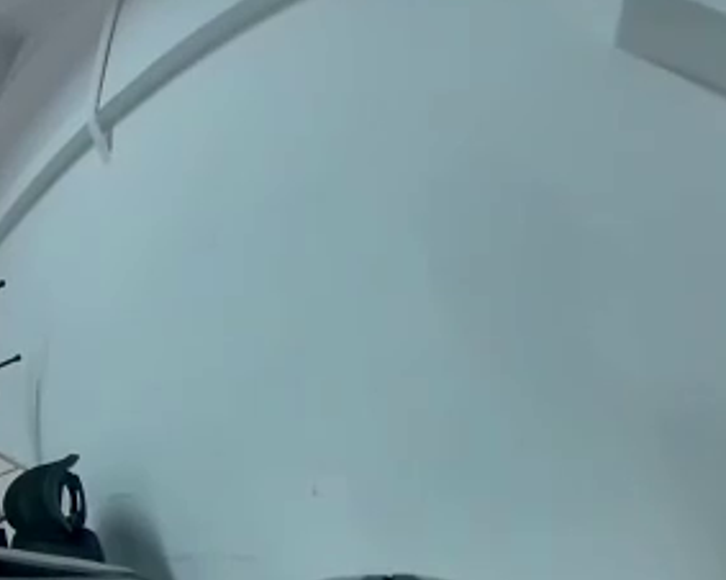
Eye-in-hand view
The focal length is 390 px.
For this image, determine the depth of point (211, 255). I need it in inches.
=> 33 in
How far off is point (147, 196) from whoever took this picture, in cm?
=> 101 cm
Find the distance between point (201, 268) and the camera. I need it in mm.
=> 847 mm
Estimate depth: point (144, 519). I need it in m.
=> 0.75 m
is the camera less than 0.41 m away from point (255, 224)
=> Nope
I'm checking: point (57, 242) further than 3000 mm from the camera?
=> Nope
